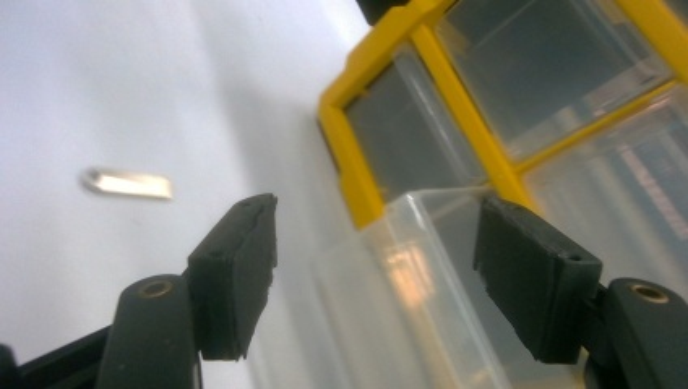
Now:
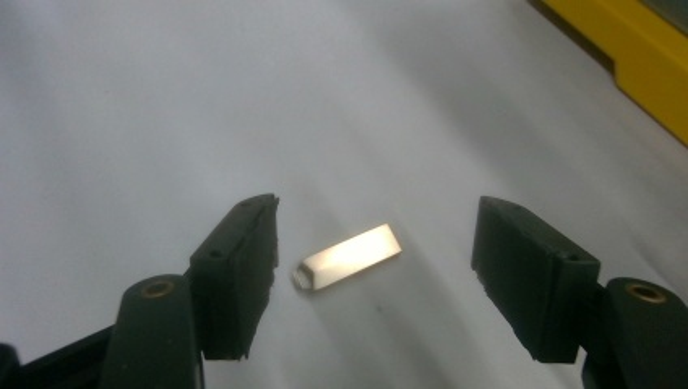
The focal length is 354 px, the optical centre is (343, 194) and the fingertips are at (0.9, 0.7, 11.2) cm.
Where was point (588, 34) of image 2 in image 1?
[334, 151]
